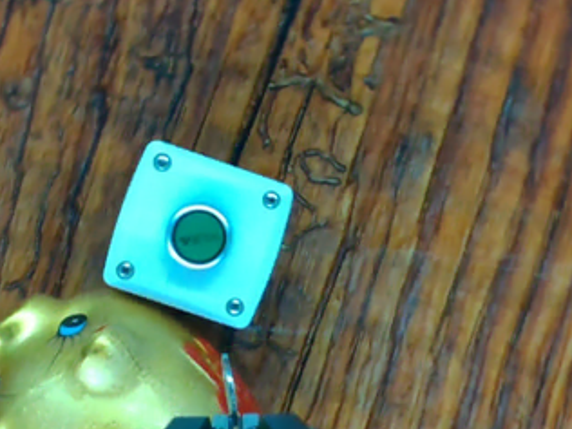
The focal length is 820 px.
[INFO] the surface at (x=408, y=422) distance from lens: 46 centimeters
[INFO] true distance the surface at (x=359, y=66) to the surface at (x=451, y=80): 5 centimeters
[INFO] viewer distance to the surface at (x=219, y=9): 45 centimeters
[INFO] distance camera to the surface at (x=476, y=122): 46 centimeters
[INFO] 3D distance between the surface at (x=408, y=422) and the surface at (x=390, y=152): 15 centimeters
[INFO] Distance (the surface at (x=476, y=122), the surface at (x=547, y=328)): 12 centimeters
